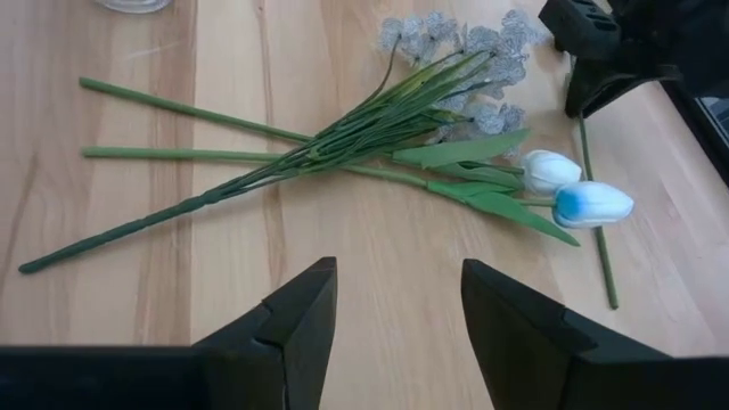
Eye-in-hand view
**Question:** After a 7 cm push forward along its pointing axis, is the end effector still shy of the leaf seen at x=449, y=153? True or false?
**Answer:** True.

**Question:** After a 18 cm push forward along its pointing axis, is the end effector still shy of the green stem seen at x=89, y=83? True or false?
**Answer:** False.

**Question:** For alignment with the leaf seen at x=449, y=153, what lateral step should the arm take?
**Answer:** Looks like 45 mm to the right.

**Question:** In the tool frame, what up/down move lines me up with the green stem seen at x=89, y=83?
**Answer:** Move 49 mm up.

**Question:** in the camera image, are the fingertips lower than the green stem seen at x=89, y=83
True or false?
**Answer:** True.

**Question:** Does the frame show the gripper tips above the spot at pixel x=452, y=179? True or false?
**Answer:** False.

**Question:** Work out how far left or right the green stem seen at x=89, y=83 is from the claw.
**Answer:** It comes to 165 mm to the left.

